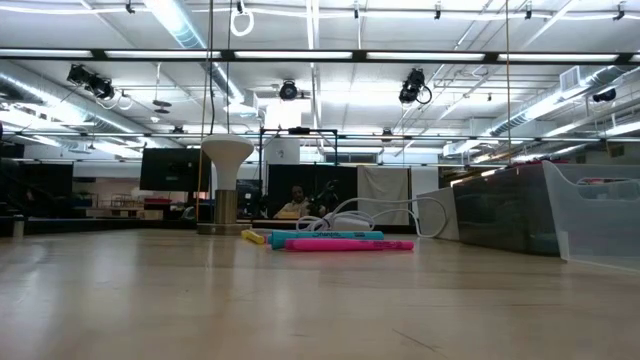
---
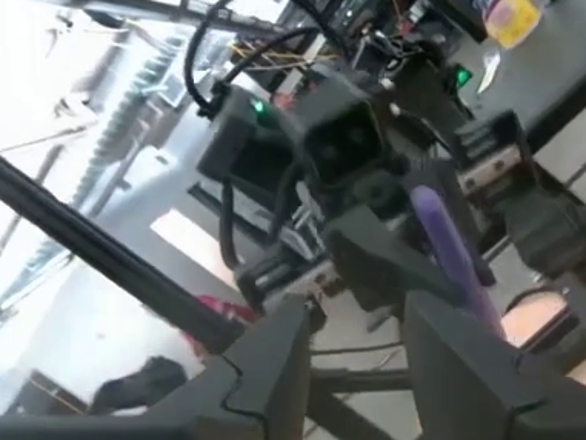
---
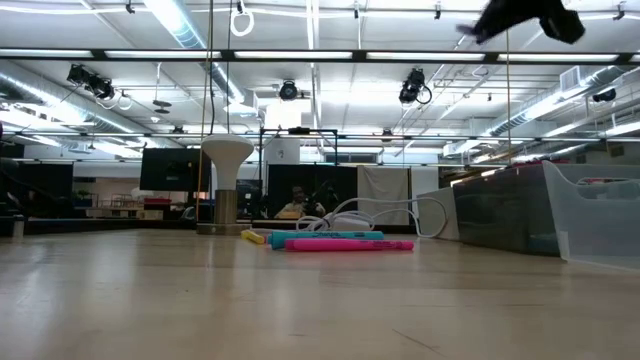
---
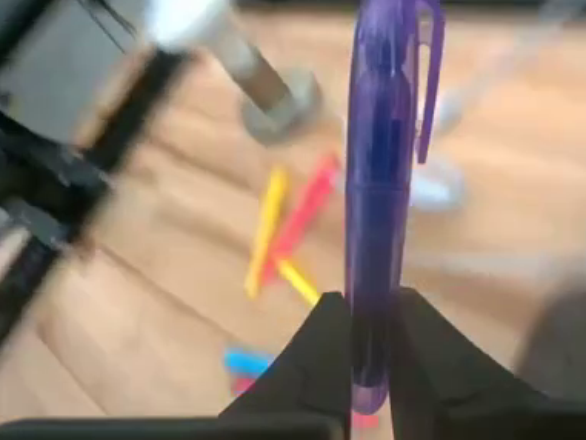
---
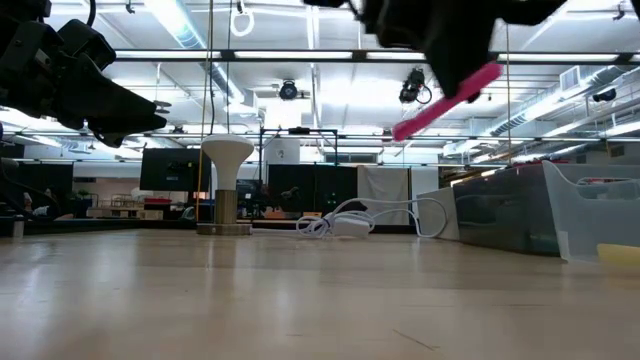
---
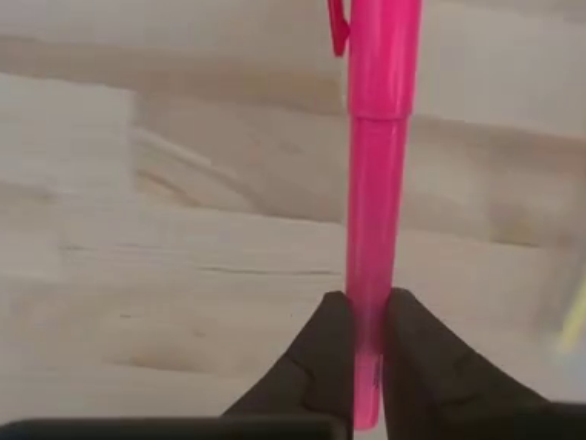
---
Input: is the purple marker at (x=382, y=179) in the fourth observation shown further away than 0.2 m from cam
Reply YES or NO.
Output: NO
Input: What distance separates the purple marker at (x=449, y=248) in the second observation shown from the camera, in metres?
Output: 0.20 m
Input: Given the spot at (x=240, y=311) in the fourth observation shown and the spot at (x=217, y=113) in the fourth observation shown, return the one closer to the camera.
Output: the spot at (x=240, y=311) in the fourth observation shown
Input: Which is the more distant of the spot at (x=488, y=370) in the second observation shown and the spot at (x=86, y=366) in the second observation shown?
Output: the spot at (x=86, y=366) in the second observation shown
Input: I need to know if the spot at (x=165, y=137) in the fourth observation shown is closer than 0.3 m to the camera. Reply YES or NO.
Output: NO
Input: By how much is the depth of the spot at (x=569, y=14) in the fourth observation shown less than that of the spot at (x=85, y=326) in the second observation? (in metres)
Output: 4.73 m
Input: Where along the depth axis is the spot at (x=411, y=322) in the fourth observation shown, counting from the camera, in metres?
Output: 0.09 m
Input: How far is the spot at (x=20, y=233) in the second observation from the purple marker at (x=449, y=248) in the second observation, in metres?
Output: 5.10 m
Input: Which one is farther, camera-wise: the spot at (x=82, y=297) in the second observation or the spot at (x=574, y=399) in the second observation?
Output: the spot at (x=82, y=297) in the second observation
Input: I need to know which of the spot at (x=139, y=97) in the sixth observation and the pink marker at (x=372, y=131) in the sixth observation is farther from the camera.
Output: the spot at (x=139, y=97) in the sixth observation
